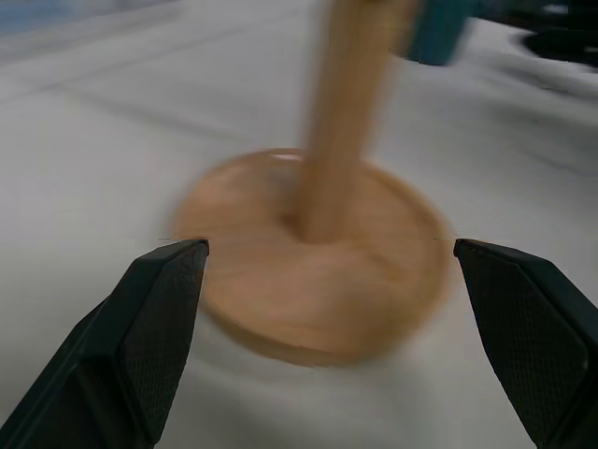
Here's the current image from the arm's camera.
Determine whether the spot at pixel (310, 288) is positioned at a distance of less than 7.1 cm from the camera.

No

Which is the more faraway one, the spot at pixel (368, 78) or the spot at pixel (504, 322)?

Probably the spot at pixel (368, 78).

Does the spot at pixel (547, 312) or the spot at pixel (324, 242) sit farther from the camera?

Probably the spot at pixel (324, 242).

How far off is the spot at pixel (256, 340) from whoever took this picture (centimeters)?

Roughly 13.3 cm.

